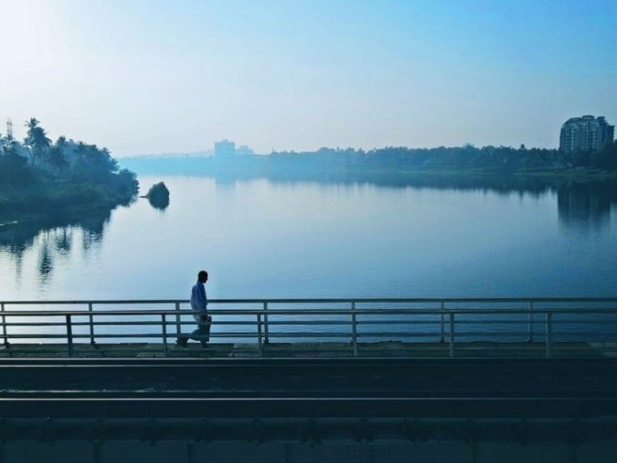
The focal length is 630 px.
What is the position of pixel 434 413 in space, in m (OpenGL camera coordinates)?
(1.56, -2.24, -7.78)

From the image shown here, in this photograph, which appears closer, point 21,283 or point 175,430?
point 175,430

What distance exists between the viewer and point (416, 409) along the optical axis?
7816 millimetres

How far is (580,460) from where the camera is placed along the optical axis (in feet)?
24.4

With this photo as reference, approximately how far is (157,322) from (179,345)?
0.96m

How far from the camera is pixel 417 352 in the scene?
427 inches

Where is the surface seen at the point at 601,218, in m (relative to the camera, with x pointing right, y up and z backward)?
(31.45, 1.35, -67.81)

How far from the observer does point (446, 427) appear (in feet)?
24.9

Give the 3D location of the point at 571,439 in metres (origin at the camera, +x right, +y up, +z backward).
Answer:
(3.08, -2.43, -7.39)

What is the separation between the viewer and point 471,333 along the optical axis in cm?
1066

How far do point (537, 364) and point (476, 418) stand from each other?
105 inches

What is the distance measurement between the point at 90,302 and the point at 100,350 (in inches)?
42.7

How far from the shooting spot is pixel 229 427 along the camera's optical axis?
7652mm

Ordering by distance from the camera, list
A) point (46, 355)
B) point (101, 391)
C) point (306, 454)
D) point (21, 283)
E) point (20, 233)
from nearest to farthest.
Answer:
point (306, 454), point (101, 391), point (46, 355), point (21, 283), point (20, 233)

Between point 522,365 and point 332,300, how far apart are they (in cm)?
465

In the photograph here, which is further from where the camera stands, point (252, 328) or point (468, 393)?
point (252, 328)

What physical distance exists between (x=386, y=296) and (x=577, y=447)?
87.2 feet

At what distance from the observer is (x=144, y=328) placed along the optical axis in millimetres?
26656

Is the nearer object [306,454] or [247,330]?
[306,454]

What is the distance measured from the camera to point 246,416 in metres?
7.88

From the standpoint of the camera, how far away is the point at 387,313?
35.3ft

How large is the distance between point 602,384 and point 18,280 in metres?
45.5

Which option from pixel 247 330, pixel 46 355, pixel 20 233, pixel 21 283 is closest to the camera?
pixel 46 355
